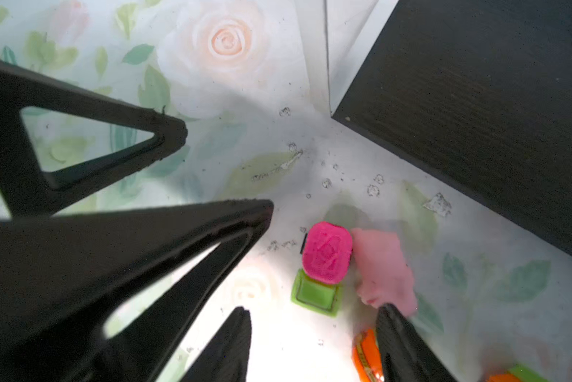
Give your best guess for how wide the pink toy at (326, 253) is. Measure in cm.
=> Roughly 2.5cm
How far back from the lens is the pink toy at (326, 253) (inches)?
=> Roughly 5.1in
